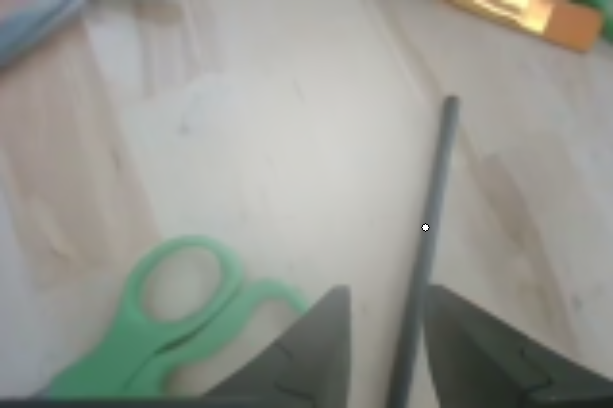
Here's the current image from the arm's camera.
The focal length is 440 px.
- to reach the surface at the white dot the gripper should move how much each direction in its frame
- right by 0.5 inches; up by 0.5 inches; forward by 1.3 inches
